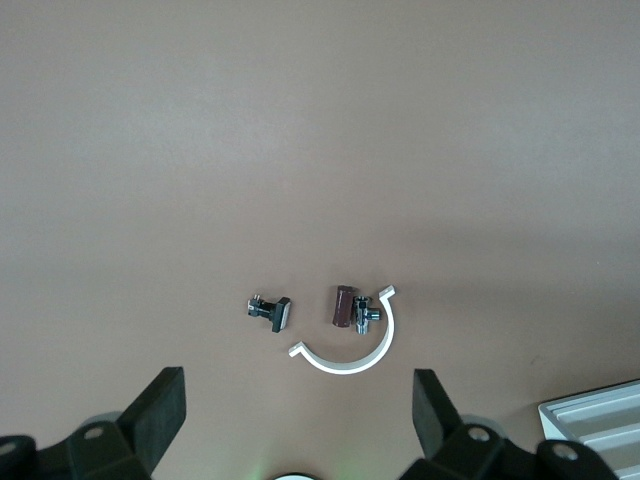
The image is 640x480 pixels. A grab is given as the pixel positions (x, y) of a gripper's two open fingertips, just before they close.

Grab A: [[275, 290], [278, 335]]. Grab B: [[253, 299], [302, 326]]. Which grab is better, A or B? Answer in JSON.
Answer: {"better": "A", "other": "slips"}

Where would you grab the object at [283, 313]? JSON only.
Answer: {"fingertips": [[270, 337], [279, 286]]}

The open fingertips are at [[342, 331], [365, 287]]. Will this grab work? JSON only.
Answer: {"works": true}

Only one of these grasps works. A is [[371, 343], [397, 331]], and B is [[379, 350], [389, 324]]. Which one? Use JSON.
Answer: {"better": "A", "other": "too_narrow"}

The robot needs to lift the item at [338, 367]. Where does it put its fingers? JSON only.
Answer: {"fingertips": [[358, 348], [371, 371]]}

